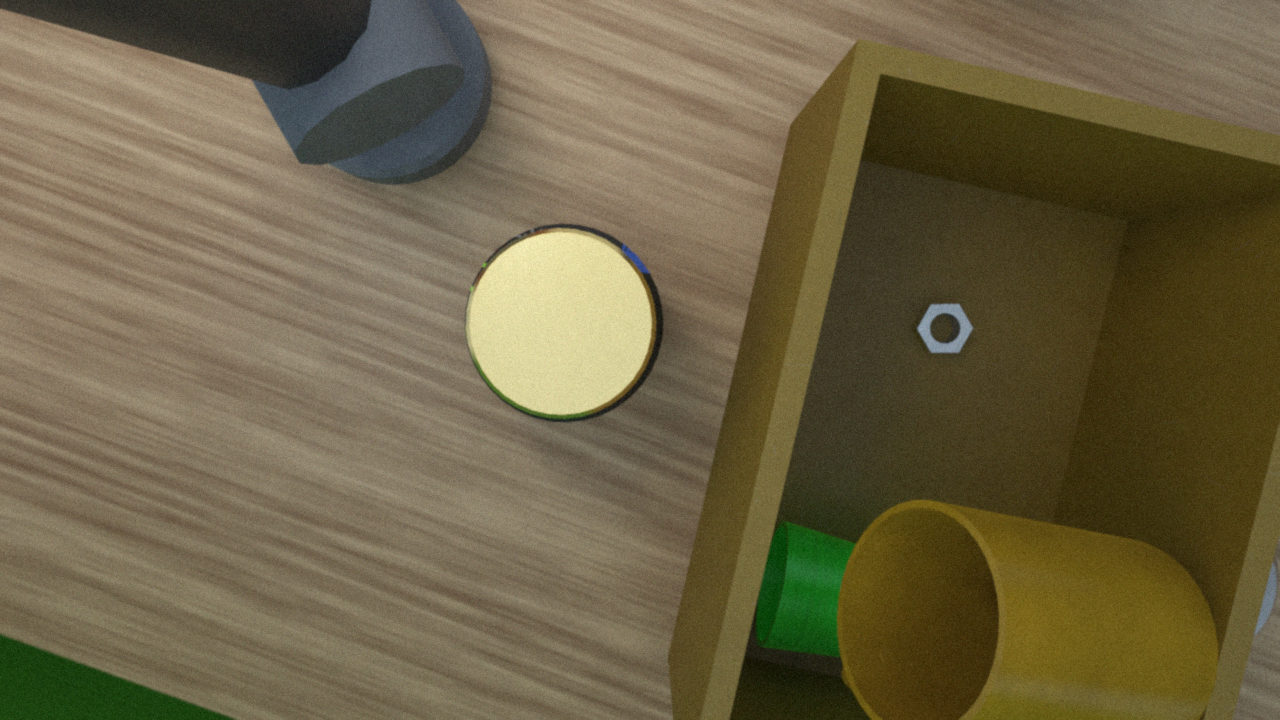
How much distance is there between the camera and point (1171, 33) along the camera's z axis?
0.55 meters

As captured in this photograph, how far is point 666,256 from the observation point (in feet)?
1.81

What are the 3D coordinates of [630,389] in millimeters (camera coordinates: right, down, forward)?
(-4, 13, 447)

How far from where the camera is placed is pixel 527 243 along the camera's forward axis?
16.81 inches

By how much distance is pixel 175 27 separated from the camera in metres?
0.30

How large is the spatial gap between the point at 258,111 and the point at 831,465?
36.6cm

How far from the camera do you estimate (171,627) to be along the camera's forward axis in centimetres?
55.9

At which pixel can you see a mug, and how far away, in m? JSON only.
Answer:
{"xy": [1056, 622], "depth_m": 0.351}

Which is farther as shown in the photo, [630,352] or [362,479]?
[362,479]

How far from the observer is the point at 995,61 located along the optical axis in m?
0.55

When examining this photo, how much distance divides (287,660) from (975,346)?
41.6 centimetres

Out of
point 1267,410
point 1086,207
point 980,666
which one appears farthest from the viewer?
point 1086,207

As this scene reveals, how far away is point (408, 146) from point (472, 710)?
308 millimetres

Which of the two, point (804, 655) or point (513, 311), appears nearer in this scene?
point (513, 311)

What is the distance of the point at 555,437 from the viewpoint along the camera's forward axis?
555mm

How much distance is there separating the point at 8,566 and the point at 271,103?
328mm

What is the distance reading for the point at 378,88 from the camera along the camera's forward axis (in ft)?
1.31

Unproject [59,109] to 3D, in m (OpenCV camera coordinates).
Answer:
(-0.314, -0.135, 0.547)
